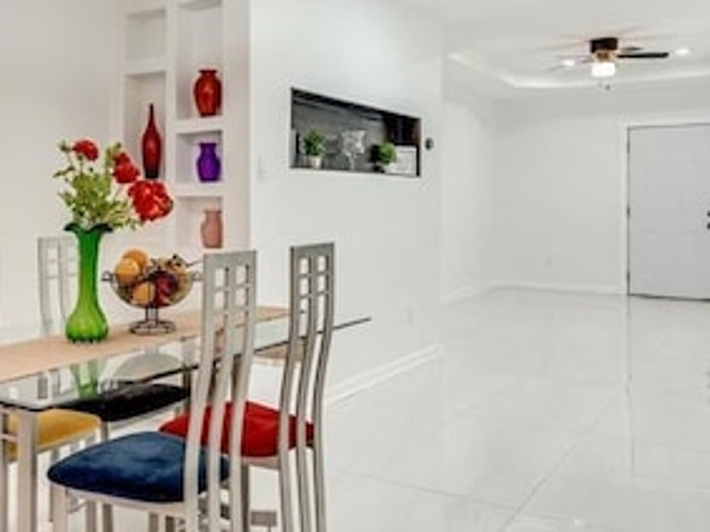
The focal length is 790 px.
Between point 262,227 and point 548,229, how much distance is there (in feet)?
22.6

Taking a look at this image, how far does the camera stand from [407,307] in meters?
5.53

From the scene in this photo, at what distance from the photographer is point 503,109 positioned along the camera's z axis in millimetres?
10314

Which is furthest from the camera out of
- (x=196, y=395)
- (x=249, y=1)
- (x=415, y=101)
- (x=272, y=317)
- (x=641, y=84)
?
(x=641, y=84)

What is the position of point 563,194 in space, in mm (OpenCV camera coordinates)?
(2444, -899, 10102)

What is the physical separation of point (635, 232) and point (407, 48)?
5296 millimetres

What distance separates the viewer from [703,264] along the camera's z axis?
9607mm

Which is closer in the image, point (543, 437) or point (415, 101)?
point (543, 437)

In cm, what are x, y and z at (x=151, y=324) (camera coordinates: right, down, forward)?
(-67, 19, 254)

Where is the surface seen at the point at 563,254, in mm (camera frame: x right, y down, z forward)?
(2441, -172, 10165)

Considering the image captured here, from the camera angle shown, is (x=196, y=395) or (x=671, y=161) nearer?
(x=196, y=395)

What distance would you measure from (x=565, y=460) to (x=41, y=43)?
319 centimetres

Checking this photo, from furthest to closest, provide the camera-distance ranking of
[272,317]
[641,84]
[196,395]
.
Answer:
1. [641,84]
2. [272,317]
3. [196,395]

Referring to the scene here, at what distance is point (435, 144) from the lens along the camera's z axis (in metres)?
5.88

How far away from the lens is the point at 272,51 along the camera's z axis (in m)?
3.95

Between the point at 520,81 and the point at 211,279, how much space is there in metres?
7.68

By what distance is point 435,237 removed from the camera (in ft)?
19.4

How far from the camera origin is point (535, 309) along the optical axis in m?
8.62

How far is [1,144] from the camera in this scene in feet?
11.7

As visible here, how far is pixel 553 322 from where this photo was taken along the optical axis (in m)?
7.83

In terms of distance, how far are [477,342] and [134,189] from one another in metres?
4.85

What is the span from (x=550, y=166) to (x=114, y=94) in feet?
23.0
